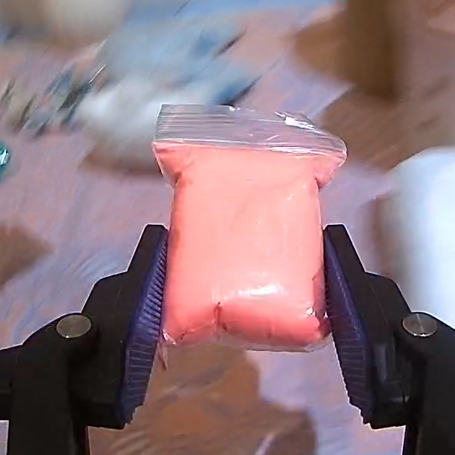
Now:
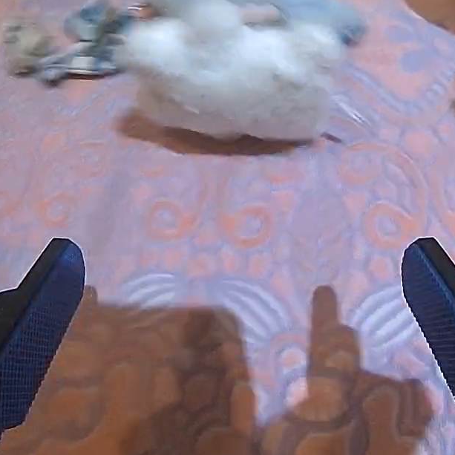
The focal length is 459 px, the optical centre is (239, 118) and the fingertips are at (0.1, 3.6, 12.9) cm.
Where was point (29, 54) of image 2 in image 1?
[20, 112]
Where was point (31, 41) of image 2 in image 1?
[21, 101]
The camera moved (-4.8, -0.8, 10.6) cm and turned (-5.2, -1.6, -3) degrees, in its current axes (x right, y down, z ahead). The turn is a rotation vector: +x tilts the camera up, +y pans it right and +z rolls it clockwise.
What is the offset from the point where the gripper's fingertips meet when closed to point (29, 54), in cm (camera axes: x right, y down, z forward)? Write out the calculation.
Match in image 1: (20, 112)
Lens distortion: too large to triangulate
Estimated depth ≈ 28.1 cm
Right of the camera ≈ -14.0 cm
Down from the camera ≈ -4.3 cm
From the fingertips = (right, down, depth) - fingertips = (-14.0, -4.3, 28.1) - (0.1, 3.6, 12.9) = (-14.1, -7.9, 15.2) cm
Between the fingers? no
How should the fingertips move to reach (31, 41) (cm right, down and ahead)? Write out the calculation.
Match in image 1: (21, 101)
Lens distortion: too large to triangulate
Estimated depth ≈ 28.2 cm
Right of the camera ≈ -14.0 cm
Down from the camera ≈ -5.2 cm
From the fingertips = (right, down, depth) - fingertips = (-14.0, -5.2, 28.2) - (0.1, 3.6, 12.9) = (-14.1, -8.8, 15.3) cm
Between the fingers? no
